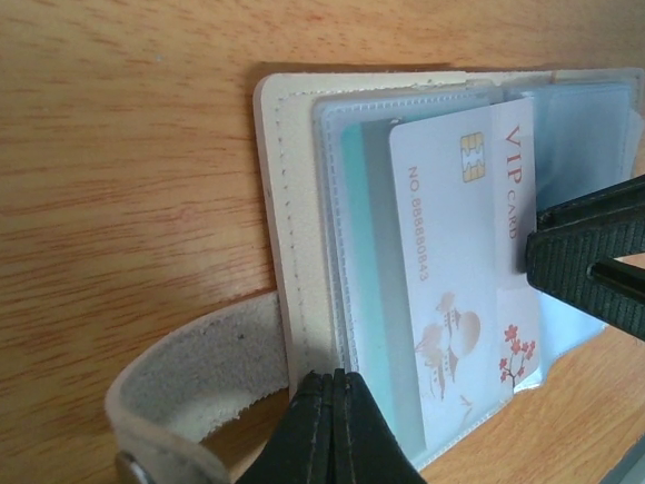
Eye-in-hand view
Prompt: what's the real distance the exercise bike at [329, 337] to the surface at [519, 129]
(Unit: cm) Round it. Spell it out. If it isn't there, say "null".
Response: null

Prompt: Give the pixel coordinates of the snap strap. If it isn't there, say "null".
Response: [188, 368]

